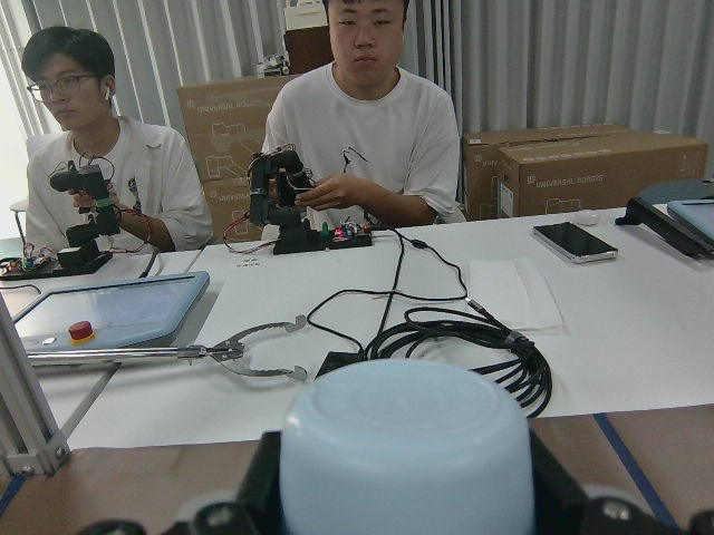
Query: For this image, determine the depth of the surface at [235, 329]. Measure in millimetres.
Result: 767 mm.
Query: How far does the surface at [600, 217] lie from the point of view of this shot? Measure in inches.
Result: 40.7 in.
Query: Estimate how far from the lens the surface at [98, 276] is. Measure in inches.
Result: 39.4 in.
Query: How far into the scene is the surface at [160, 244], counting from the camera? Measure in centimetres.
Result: 126.7 cm.
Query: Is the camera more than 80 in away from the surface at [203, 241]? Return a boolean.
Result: False
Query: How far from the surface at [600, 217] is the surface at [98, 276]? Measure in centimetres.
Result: 99.1 cm.
